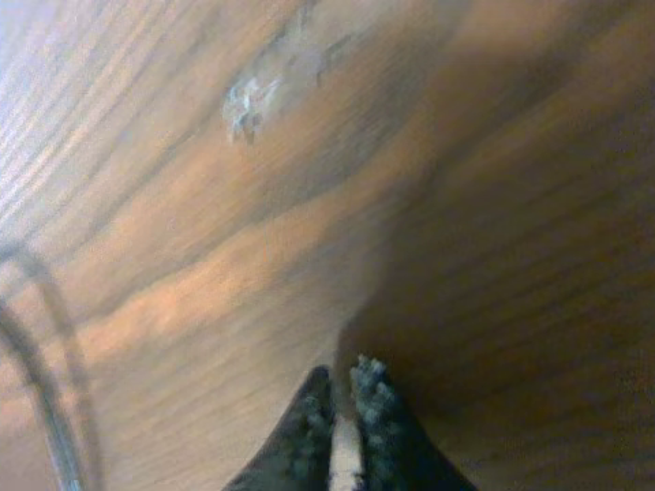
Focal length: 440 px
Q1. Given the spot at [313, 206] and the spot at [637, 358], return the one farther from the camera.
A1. That's the spot at [313, 206].

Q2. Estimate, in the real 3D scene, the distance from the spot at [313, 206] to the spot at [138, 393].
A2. ~8.3 cm

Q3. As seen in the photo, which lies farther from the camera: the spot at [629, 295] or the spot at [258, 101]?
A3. The spot at [258, 101] is further.

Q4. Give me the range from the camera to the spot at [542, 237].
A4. Approximately 6.9 cm.

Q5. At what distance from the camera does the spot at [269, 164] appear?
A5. That's 9.7 cm.

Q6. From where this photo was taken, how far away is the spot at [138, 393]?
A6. Roughly 13.1 cm.

